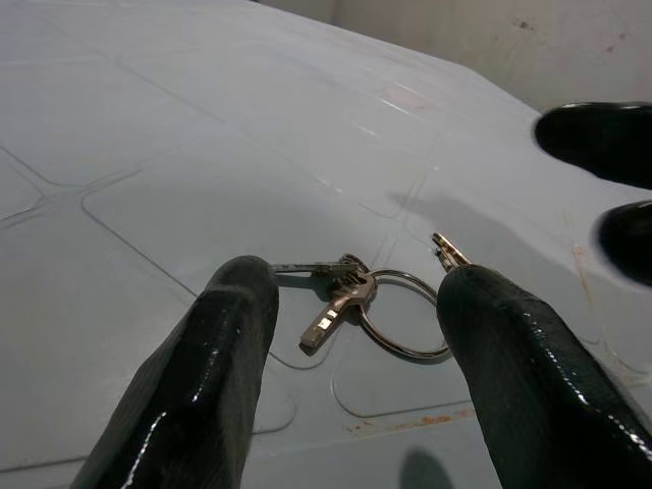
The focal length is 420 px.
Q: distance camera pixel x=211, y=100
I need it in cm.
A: Looks like 25.9 centimetres.
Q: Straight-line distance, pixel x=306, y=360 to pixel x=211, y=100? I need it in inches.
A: About 7.7 inches apart.
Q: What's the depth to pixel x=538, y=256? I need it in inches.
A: Pixel x=538, y=256 sits about 9.0 inches away.
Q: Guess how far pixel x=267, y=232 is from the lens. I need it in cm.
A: Estimated at 16.4 centimetres.
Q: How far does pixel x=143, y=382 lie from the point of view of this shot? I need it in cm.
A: The camera is 6.3 centimetres from pixel x=143, y=382.
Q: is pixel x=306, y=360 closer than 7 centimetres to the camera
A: No.
